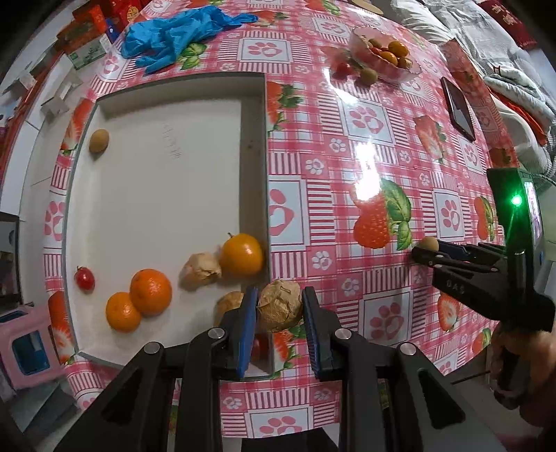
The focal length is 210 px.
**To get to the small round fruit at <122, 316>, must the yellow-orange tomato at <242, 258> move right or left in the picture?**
left

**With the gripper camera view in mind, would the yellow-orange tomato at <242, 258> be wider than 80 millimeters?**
No

